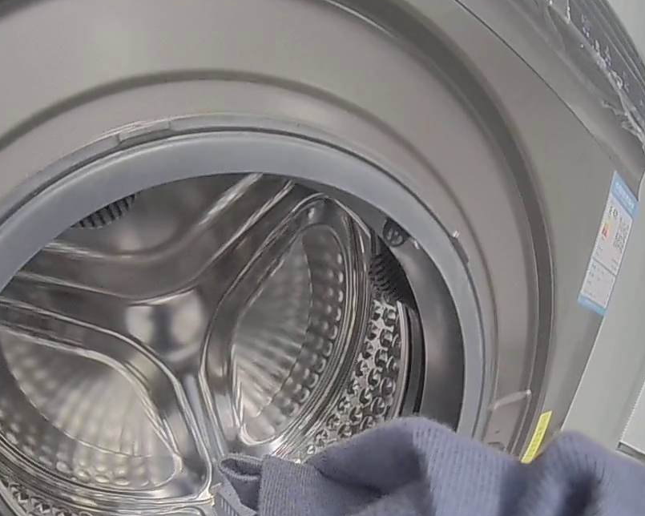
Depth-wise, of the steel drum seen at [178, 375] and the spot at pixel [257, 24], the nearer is the spot at pixel [257, 24].
